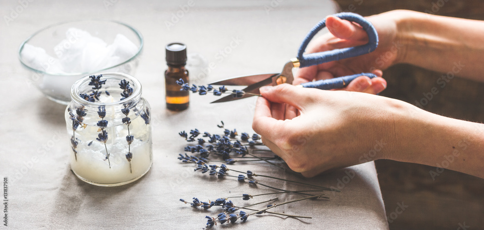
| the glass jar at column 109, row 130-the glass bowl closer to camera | the glass jar |
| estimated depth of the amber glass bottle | 57.2 cm |
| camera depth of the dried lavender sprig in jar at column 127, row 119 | 46.0 cm |
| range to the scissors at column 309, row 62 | 56.3 cm |
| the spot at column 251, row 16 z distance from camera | 77.0 cm |
